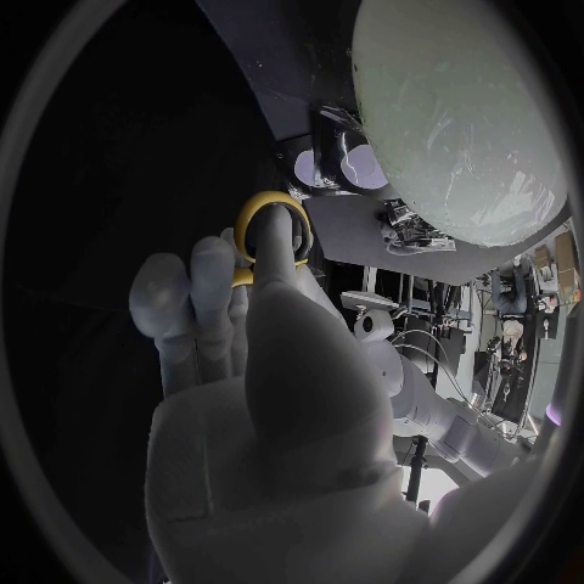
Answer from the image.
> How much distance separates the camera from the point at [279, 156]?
It's roughly 11.1 inches from the lens.
